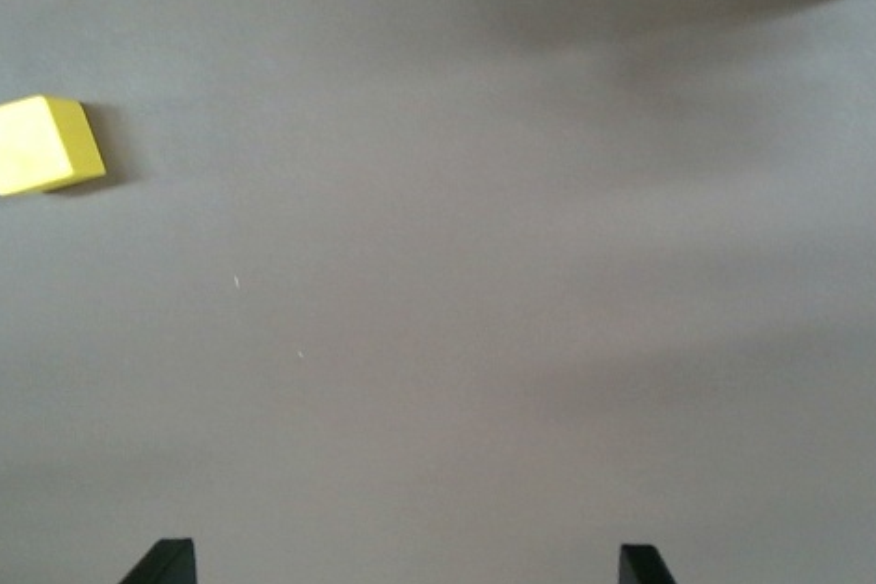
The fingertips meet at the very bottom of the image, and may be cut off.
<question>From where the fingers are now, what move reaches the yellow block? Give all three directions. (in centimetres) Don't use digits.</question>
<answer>twenty-four centimetres left / twelve centimetres up / twenty-eight centimetres forward</answer>
